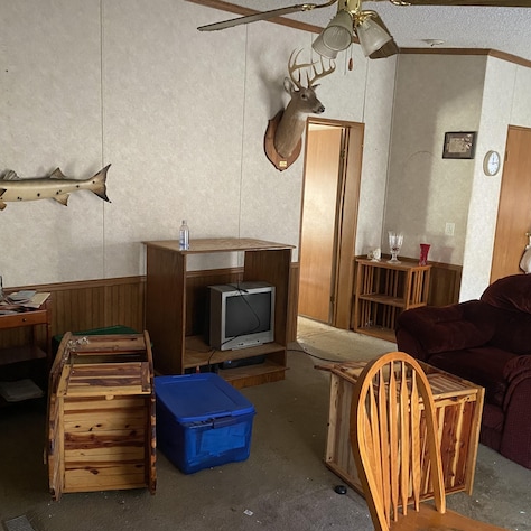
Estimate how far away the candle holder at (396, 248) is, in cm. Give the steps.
Edge pixels: (395, 232), (395, 262)
True size ≈ 28.7 cm
Apparent size = 262 − 232 = 30 px
Focal length ≈ 540 px
Depth = focal length × true size ÷ apparent size = 540 × 28.7 ÷ 30 = 516.6 cm
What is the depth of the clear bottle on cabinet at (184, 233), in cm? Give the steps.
Edge pixels: (184, 220), (184, 250)
True size ≈ 19.6 cm
Apparent size = 250 − 220 = 30 px
Depth = focal length × true size ÷ apparent size = 540 × 19.6 ÷ 30 = 352.8 cm
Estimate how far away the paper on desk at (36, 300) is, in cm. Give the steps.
Edge pixels: (26, 307), (48, 292)
True size ≈ 15.9 cm
Apparent size = √((48 − 26)² + (307 − 292)²) = 27 px
Depth = focal length × true size ÷ apparent size = 540 × 15.9 ÷ 27 = 318.0 cm
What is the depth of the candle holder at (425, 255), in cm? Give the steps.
Edge pixels: (425, 243), (424, 265)
True size ≈ 20.5 cm
Apparent size = √((425 − 424)² + (265 − 243)²) = 22 px
Depth = focal length × true size ÷ apparent size = 540 × 20.5 ÷ 22 = 503.2 cm
